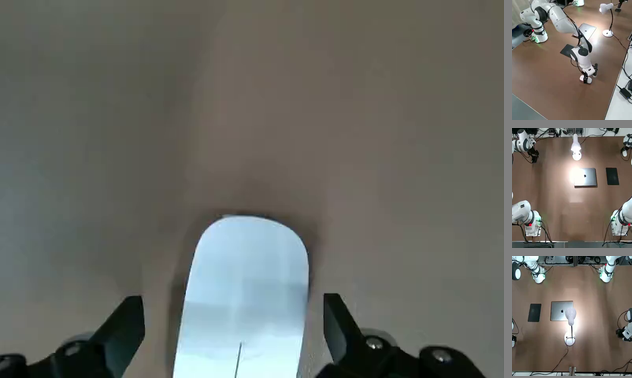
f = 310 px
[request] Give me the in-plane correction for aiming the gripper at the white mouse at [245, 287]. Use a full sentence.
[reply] In the plane at right angles to the fingers, the tool must move to align with the white mouse at [245, 287] by 0.2 in right and 0.4 in up.
